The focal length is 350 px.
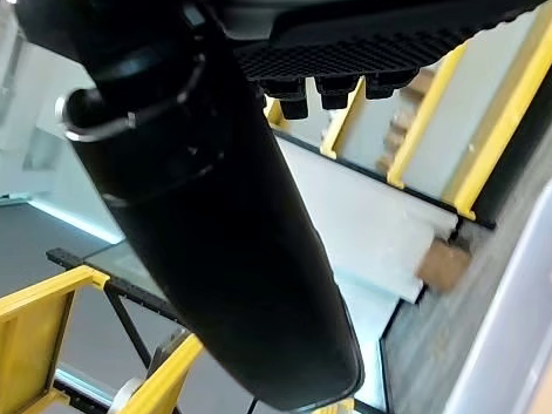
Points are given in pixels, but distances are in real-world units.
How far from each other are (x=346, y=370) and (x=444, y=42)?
7.2 centimetres

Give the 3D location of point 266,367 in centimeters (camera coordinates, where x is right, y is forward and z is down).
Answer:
(-0.2, 7.6, 3.4)

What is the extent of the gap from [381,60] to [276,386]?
74 millimetres

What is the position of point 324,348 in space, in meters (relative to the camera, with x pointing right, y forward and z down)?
(0.011, 0.076, 0.030)

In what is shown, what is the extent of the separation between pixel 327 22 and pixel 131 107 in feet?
0.106

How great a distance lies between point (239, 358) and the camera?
0.244 ft

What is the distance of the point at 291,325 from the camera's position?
7.1cm

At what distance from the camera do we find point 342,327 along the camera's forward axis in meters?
0.079

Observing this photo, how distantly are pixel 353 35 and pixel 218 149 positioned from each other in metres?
0.030

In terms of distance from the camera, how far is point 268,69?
0.240ft

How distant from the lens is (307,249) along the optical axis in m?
0.067

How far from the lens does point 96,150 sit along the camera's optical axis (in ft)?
0.177

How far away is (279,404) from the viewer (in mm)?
85

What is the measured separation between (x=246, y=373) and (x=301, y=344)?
0.014m

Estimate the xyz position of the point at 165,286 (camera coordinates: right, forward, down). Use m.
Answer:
(-0.020, 0.068, 0.015)

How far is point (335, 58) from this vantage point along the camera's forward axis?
6.9cm

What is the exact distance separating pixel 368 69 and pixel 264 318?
5.6 cm

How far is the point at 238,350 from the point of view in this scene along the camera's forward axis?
7.3 cm
